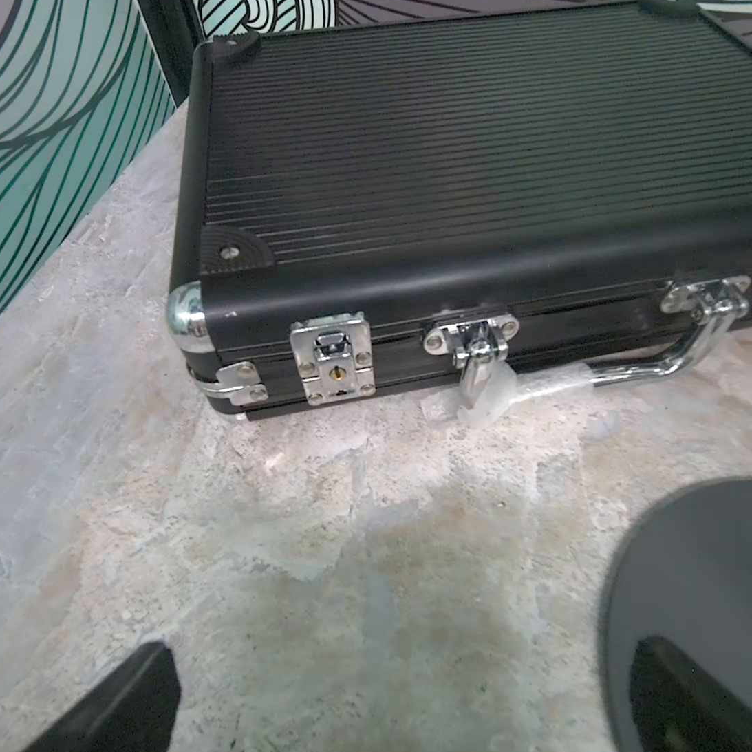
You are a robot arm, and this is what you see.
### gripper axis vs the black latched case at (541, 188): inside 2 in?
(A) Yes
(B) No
B

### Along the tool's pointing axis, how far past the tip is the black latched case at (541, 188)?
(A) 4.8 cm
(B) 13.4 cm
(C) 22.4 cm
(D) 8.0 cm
B

